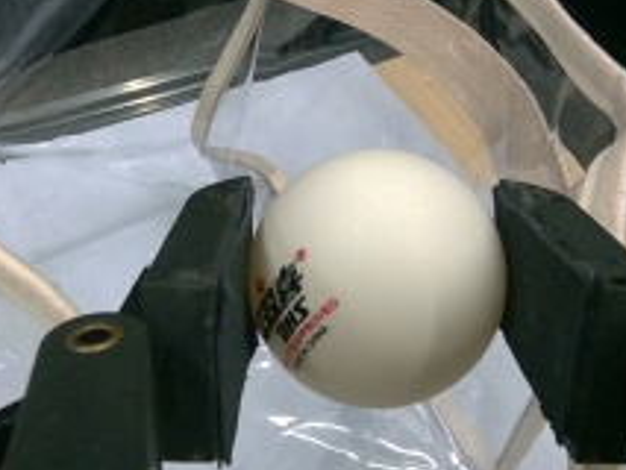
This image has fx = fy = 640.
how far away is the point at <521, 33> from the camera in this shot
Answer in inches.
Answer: 7.8 in or so.
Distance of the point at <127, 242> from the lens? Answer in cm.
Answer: Its depth is about 34.2 cm.
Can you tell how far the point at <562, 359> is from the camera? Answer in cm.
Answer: It's roughly 7.4 cm from the lens.
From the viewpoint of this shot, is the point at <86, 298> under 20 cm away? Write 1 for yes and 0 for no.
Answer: 0
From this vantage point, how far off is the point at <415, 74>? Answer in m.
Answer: It's about 0.445 m away.
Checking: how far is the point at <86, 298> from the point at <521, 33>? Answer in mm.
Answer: Best guess: 236 mm.
